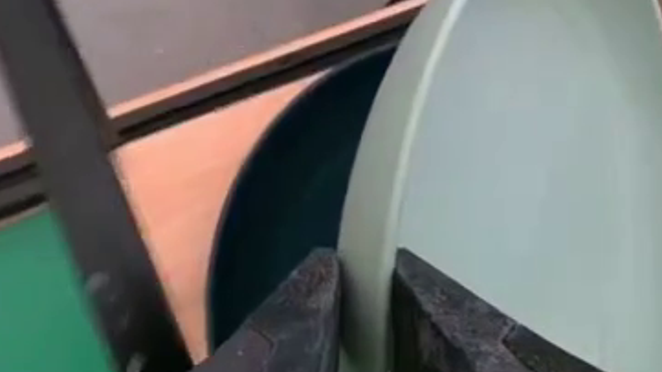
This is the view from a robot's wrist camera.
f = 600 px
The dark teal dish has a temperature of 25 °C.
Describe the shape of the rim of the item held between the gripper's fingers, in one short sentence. Its rim is smoothly curved.
Find the real distance, not the image one, between point column 593, row 0 and the dark teal plate at column 268, row 209. Measure in millimetres. About 124 millimetres
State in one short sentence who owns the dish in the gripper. I can't tell who owns the dish from the photo.
Depth of point column 246, row 224 from the viewer in millimetres? About 209 millimetres
How much is the distance from point column 591, row 273 to point column 270, row 367 in millimetres? About 168 millimetres
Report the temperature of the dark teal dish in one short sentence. The dark teal dish is at 25 °C.
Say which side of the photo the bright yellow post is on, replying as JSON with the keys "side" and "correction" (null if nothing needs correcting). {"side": "left", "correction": "The post is black, not bright yellow."}
